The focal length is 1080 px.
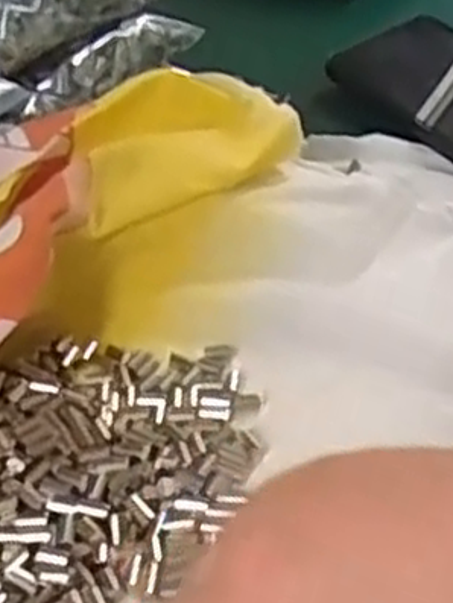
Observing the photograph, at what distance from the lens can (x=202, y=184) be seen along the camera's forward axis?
44.4 centimetres

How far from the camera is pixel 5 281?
387 mm

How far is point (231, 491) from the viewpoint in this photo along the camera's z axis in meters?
0.38

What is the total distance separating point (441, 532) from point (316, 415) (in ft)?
0.48

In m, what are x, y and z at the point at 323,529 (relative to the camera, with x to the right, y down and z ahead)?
(0.023, 0.052, 0.259)

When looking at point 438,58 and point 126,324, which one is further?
point 438,58

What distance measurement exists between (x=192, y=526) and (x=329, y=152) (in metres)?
0.23

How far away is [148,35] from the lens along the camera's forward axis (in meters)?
0.54

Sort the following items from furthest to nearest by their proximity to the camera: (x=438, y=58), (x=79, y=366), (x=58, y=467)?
(x=438, y=58) → (x=79, y=366) → (x=58, y=467)

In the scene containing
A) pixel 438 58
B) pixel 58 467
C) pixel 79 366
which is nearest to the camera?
pixel 58 467

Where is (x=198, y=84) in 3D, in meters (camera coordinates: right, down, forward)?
(-0.012, -0.094, 0.463)

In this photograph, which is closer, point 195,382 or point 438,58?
point 195,382

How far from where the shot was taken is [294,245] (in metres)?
0.45

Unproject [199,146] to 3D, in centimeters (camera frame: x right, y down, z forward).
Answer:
(-1.1, -6.4, 44.7)

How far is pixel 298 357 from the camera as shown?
0.41 m

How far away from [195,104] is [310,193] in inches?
2.51

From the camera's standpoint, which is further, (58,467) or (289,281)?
(289,281)

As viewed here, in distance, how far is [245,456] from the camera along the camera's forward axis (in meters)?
0.39

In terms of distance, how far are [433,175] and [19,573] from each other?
0.880ft

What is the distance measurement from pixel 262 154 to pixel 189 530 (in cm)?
16.1

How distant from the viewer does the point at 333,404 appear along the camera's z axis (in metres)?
0.40

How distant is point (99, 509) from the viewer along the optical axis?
1.220 ft
